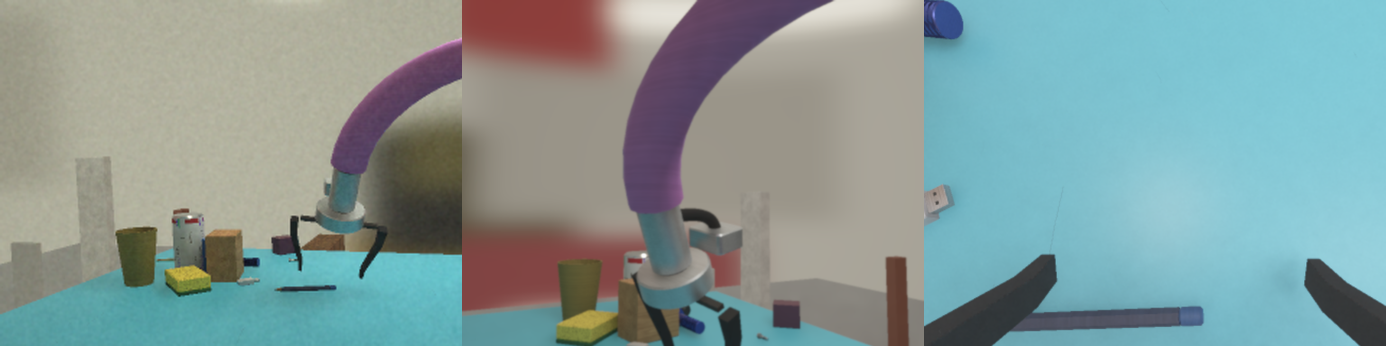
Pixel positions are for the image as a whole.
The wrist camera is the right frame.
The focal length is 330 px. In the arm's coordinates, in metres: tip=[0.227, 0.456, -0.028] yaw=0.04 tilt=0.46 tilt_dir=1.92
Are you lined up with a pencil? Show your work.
Pencil: pixel (1112, 318)
Going straight down, the gripper lands at: (1189, 267)
Offset right in the image ≈ -0.033 m
Offset up in the image ≈ -0.023 m
Image right, in the arm's axes = (cos(yaw), sin(yaw)) = (cos(0.04), sin(0.04)) = (0.999, 0.040)
Image up, in the arm's axes = (-sin(yaw), cos(yaw)) = (-0.040, 0.999)
Move = offset right · image right + offset up · image up = -0.033 · (0.999, 0.040) + (-0.023) · (-0.040, 0.999) = (-0.032, -0.024) m
Goal = tip + move = (0.227, 0.456) + (-0.032, -0.024) = (0.195, 0.432) m
Length of the move = √((-0.032)² + (-0.024)²) = 0.040 m
Lined up (within 0.02 m)? 0.040 ≥ 0.02, so no
